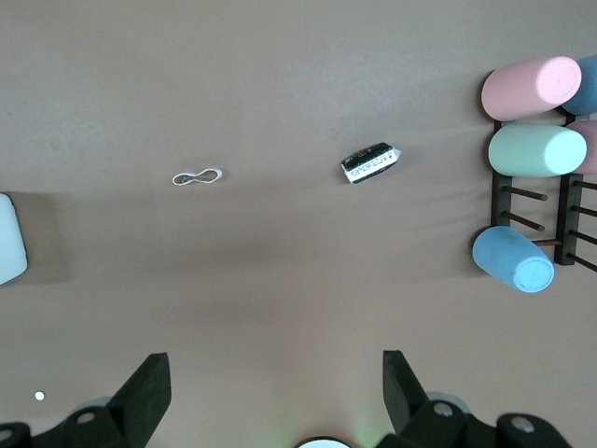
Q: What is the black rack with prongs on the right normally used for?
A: Holding or drying cups
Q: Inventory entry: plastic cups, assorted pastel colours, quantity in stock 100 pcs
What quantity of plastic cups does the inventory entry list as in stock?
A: 100 pcs
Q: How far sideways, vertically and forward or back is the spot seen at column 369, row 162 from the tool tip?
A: right: 114 mm, up: 108 mm and forward: 372 mm
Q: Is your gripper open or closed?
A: It is open
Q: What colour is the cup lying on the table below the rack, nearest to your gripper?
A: The cup is blue.
